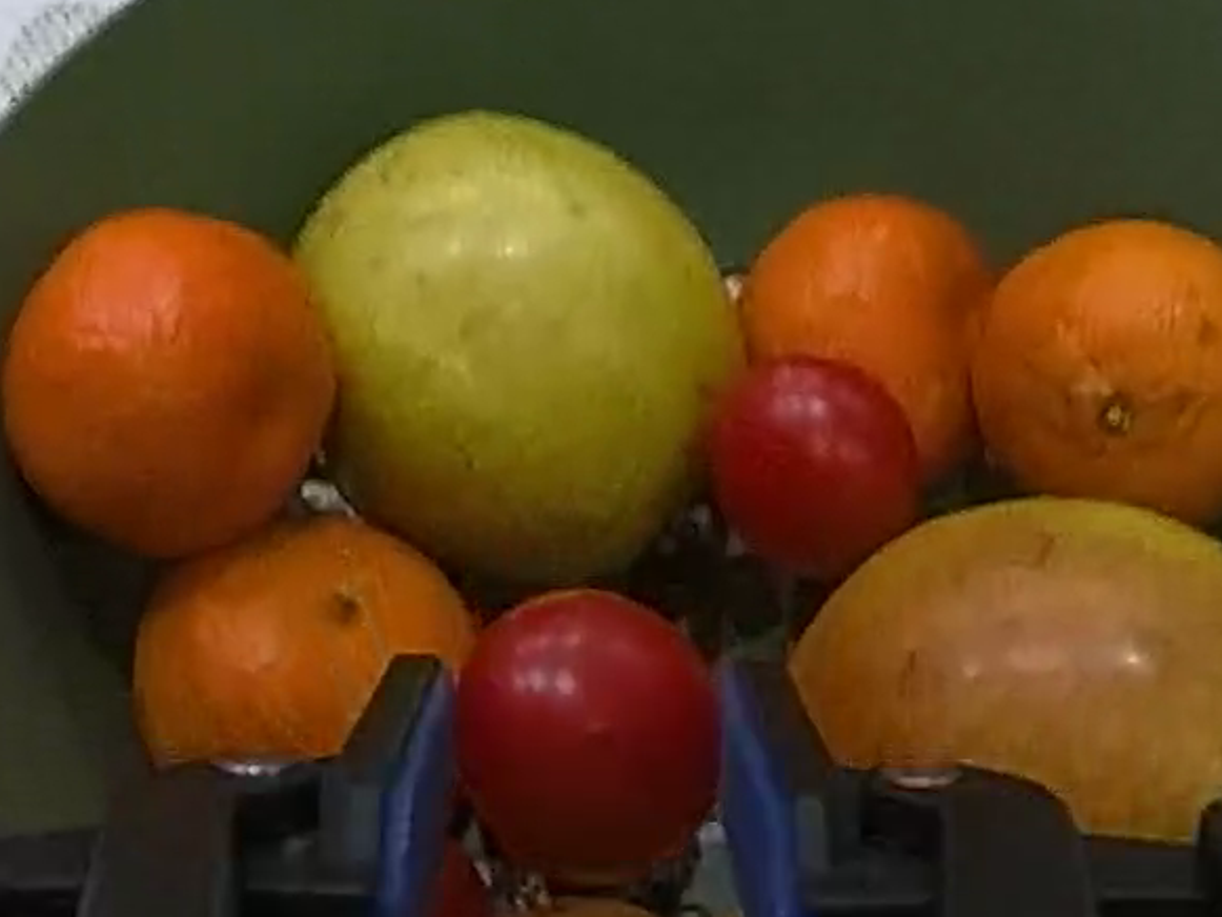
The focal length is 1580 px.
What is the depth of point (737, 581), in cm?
24.1
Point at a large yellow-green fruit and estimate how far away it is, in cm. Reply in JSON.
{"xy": [1090, 650], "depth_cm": 16.8}
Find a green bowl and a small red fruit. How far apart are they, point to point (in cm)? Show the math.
Green bowl: pixel (785, 24), depth ≈ 24.3 cm
Small red fruit: pixel (808, 440), depth ≈ 20.5 cm
Gap in the image plane ≈ 6.2 cm
Depth gap = 24.3 − 20.5 = 3.8 cm
Distance = √(gap in the image plane² + depth gap²) = √(6.2² + 3.8²) = 7.3 cm
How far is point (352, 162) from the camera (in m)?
0.240
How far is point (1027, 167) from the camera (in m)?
0.236
